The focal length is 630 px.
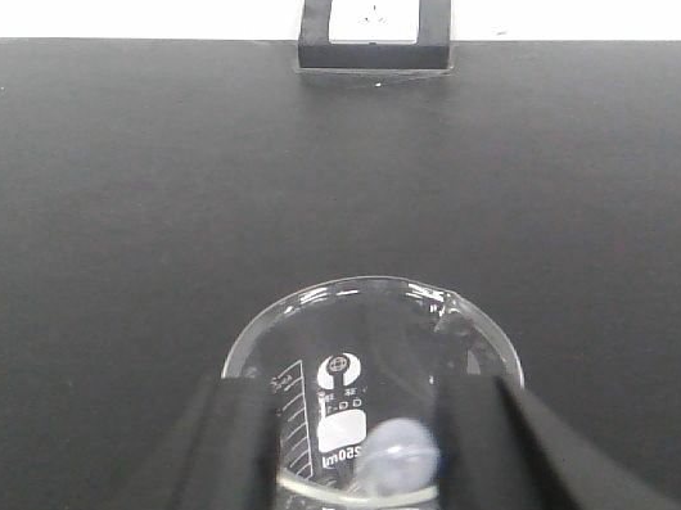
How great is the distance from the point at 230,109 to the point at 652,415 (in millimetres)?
410

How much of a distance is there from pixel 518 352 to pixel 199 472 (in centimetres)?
23.2

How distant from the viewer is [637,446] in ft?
0.810

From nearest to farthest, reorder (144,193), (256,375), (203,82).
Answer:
1. (256,375)
2. (144,193)
3. (203,82)

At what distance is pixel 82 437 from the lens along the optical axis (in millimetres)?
265

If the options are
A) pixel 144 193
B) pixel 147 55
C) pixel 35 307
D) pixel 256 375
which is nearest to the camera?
pixel 256 375

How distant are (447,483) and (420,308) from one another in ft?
0.312

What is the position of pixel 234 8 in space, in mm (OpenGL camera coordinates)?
(-113, 264, -682)

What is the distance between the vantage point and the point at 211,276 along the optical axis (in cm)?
35.3

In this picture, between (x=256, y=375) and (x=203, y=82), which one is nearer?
(x=256, y=375)

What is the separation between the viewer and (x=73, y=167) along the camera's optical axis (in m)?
0.470

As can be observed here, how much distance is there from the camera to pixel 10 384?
0.292 m

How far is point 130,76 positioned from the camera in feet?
2.042

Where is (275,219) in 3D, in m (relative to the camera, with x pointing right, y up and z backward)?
(-0.041, 0.023, -0.400)

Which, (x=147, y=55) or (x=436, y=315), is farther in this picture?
(x=147, y=55)

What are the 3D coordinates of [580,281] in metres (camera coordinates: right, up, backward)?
(0.127, -0.014, -0.334)

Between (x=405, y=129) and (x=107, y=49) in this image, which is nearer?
(x=405, y=129)

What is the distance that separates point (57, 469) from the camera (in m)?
0.253

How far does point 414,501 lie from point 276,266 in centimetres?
24.1

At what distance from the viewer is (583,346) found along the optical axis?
0.294m

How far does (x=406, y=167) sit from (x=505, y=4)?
29.9 centimetres

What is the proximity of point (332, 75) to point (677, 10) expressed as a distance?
35.2cm

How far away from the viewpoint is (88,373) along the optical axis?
296 millimetres
